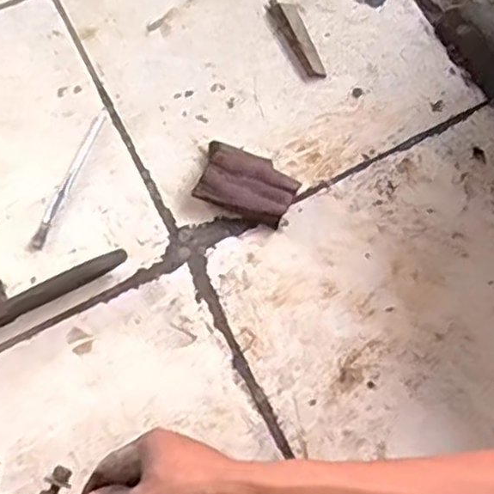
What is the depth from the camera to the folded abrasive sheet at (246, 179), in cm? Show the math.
Edges: (203, 168), (293, 202)
Physical span across the view ≈ 10.6 cm
Span in the image = sqrt((293 - 203)^2 + (202 - 168)^2) = 96 px
Focal length ≈ 680 px
Depth = focal length * physical span / span in the image = 680 * 10.6 / 96 = 75.1 cm
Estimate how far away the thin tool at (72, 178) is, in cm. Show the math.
Edges: (104, 108), (33, 251)
Physical span across the view ≈ 17.7 cm
Span in the image = sqrt((104 - 33)^2 + (251 - 108)^2) = 160 px
Depth = focal length * physical span / span in the image = 680 * 17.7 / 160 = 75.2 cm
